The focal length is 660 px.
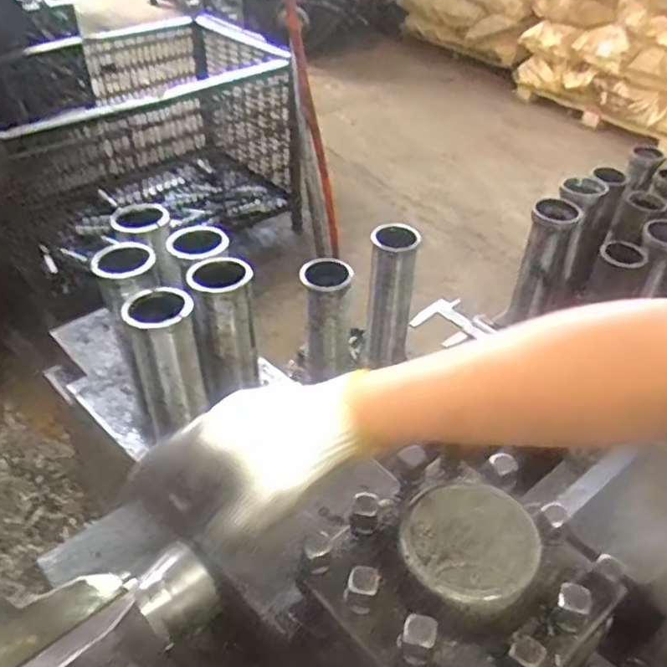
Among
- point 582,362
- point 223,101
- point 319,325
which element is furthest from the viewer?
point 223,101

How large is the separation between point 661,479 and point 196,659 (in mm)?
468

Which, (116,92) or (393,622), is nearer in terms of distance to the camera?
(393,622)

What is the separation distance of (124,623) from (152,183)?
211.2 centimetres

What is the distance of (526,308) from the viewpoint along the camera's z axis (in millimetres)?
861

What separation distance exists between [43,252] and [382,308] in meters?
1.738

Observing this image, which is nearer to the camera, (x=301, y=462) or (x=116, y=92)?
(x=301, y=462)

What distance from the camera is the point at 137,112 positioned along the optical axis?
221.6 centimetres

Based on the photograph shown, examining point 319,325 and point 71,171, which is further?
point 71,171

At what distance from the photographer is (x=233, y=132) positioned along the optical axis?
242.1 centimetres

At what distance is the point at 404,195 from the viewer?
2742mm

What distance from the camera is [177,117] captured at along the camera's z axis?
2335mm

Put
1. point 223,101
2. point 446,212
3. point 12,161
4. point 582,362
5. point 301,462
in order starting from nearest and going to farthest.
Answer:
point 582,362 < point 301,462 < point 12,161 < point 223,101 < point 446,212

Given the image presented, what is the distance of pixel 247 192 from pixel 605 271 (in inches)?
72.88

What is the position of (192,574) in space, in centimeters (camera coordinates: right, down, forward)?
(-9.5, 16.3, 43.9)

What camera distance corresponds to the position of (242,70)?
7.880 ft

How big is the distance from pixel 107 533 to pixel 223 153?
2037 millimetres

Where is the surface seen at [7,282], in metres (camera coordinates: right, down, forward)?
(-1.007, -0.157, 2.067)

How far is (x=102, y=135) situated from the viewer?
2.178 meters

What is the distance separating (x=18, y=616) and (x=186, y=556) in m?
0.104

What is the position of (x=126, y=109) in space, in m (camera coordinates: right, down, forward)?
(-0.671, -0.728, 2.183)

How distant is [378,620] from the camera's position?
38.3 centimetres

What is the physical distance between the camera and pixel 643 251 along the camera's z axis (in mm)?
750
